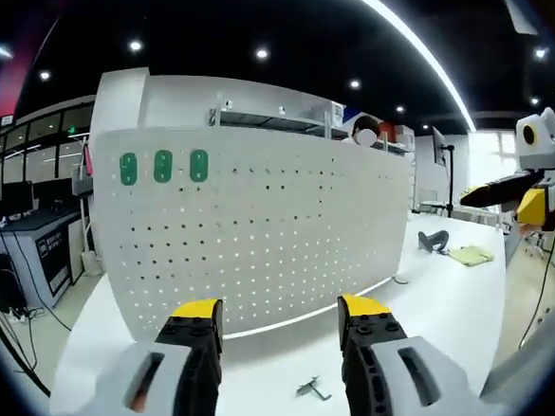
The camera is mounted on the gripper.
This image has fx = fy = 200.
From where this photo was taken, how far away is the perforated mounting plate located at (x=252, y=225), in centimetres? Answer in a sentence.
From the viewpoint of this photo, the perforated mounting plate located at (x=252, y=225) is 30.6 centimetres away.
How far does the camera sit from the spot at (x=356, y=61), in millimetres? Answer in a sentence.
The camera is separated from the spot at (x=356, y=61) by 2270 millimetres.
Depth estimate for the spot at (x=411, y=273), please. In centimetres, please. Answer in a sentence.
In camera coordinates, the spot at (x=411, y=273) has a depth of 53.9 centimetres.
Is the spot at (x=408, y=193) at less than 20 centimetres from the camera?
no
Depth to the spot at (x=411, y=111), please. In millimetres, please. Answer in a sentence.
The distance between the lens and the spot at (x=411, y=111) is 3511 millimetres.
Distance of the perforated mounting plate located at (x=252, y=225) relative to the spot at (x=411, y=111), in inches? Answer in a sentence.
The distance from the spot at (x=411, y=111) to the perforated mounting plate located at (x=252, y=225) is 198.7 inches.
